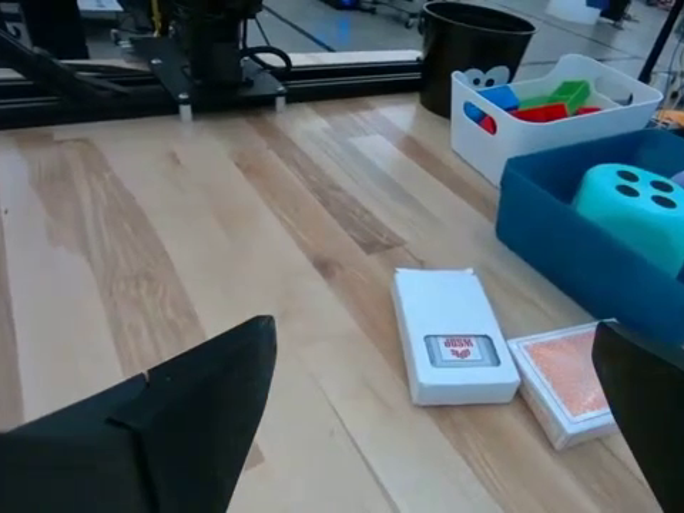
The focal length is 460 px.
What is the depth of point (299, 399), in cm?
25.4
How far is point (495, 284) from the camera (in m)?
0.359
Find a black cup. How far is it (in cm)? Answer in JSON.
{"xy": [472, 50], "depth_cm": 54.8}
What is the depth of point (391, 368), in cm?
28.1
